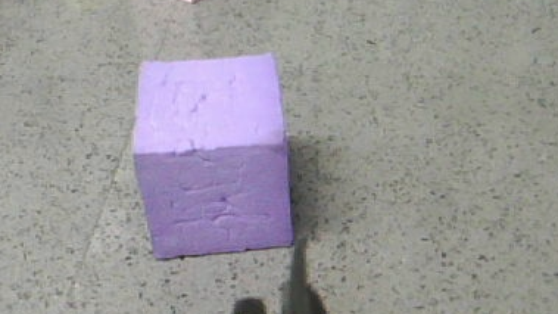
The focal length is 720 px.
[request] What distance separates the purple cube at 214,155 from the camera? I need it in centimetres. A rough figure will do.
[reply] 27 cm
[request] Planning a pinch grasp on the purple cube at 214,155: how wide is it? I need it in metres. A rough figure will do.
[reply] 0.06 m
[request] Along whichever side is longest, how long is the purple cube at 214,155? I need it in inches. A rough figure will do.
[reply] 3 in
